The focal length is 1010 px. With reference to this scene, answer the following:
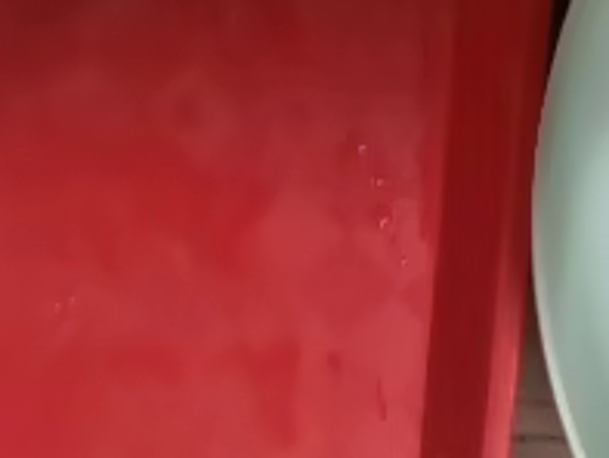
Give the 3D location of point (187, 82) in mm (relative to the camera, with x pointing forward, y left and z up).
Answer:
(169, 20, 25)

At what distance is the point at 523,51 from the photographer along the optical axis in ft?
0.488

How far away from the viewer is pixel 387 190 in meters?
0.167

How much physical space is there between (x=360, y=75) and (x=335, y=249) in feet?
0.096

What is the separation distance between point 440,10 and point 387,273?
0.044 meters

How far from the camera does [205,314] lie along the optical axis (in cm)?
17.6

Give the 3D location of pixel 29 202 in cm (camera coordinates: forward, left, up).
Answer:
(17.8, 4.9, 0.5)

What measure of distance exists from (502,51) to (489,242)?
30 mm

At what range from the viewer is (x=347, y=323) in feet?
0.563

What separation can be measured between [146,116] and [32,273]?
36 millimetres

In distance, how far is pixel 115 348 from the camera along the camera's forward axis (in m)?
0.180

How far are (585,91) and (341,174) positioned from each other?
4.6 centimetres

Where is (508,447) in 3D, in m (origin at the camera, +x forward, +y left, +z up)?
(0.158, -0.032, -0.034)

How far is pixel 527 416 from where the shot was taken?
0.557 feet

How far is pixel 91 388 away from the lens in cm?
18.2

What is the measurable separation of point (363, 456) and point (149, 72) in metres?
0.075

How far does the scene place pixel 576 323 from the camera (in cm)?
14.4

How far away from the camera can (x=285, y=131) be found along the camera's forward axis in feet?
0.551
